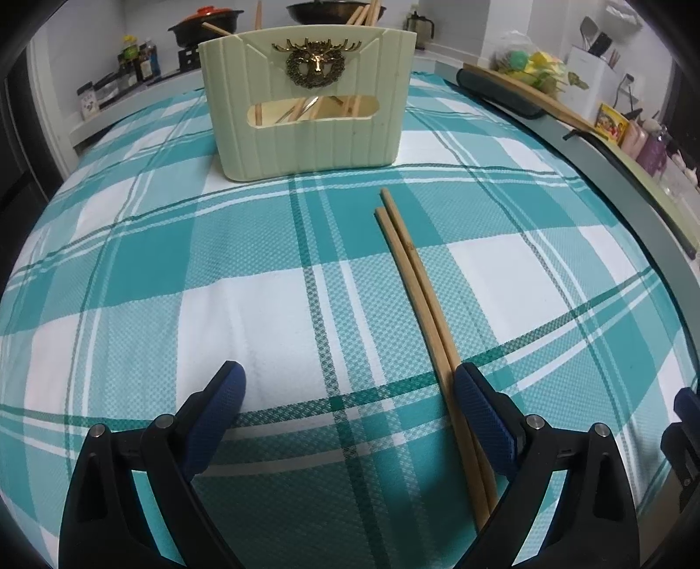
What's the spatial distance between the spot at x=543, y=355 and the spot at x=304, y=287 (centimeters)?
14.4
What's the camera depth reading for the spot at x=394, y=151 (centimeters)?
21.1
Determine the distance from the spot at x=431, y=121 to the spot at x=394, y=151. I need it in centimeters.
15.2
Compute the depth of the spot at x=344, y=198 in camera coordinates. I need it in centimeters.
18.9
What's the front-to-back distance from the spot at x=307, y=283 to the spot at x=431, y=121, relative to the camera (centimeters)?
15.3
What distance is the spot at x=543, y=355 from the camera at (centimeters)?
12.4
